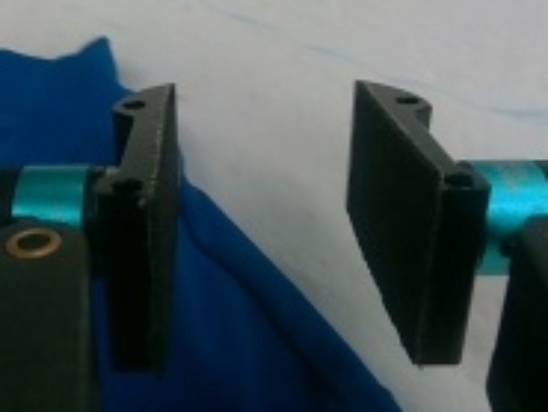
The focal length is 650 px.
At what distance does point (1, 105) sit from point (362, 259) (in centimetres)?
8.2

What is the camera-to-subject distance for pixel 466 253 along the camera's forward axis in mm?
81

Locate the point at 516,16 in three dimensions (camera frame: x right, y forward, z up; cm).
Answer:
(5.3, 14.4, 4.2)

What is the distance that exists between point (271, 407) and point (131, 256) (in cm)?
4.7

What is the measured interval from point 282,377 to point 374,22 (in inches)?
3.14

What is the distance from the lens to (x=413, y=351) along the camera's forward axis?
0.088 m

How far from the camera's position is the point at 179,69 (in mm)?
140

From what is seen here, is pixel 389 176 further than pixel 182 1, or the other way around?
pixel 182 1

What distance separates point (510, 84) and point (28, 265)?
10.8 centimetres

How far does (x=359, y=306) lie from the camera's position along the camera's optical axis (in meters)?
0.118

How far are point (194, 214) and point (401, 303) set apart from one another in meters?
0.048

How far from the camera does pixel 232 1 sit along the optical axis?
5.82 inches

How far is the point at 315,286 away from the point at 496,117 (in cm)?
5.1

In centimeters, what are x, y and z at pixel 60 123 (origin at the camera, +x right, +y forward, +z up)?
(-4.2, 12.3, 1.6)

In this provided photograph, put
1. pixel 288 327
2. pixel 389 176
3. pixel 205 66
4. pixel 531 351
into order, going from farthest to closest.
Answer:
pixel 205 66 → pixel 288 327 → pixel 389 176 → pixel 531 351

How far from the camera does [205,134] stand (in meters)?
0.133

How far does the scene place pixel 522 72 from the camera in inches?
5.44

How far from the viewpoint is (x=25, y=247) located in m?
0.070

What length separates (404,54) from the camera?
14.1cm

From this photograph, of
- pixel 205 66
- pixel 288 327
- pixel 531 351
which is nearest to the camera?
pixel 531 351

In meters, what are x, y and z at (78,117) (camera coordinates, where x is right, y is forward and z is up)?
(-0.039, 0.123, 0.018)

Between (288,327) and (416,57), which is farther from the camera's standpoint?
(416,57)

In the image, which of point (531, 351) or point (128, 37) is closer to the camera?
point (531, 351)
